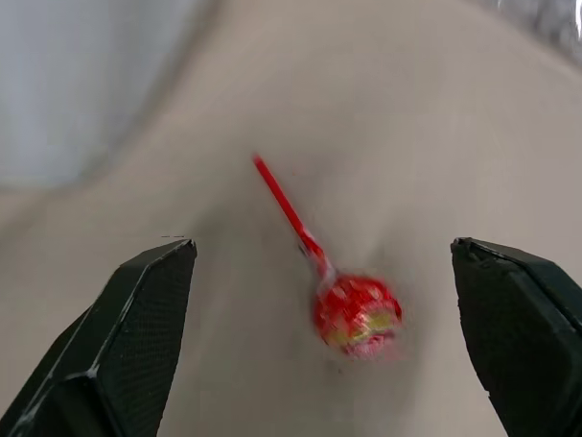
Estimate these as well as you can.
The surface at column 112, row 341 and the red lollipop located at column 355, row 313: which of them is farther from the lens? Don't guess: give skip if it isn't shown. It's the red lollipop located at column 355, row 313.
